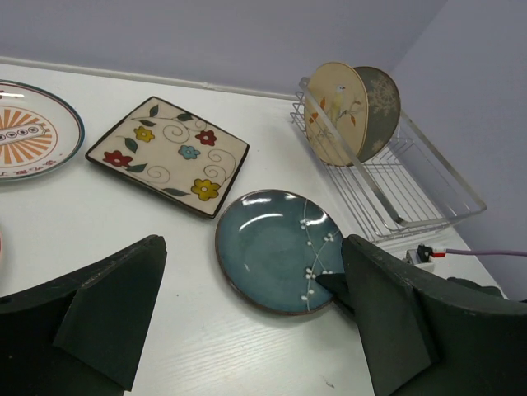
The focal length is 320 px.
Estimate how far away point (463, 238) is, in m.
0.82
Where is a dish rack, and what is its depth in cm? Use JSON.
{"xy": [407, 191], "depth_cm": 80.3}
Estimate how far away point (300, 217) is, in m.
0.58
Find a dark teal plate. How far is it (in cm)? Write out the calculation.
Position in the image: (277, 241)
Opposite edges: (218, 224), (329, 273)
Apparent size = sqrt((329 - 218)^2 + (273 - 224)^2) = 121 px
True size ≈ 19.2 cm
Depth = focal length * true size / apparent size = 320 * 19.2 / 121 = 50.8 cm
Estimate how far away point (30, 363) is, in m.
0.07
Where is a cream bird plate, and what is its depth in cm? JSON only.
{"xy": [338, 88], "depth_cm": 61.5}
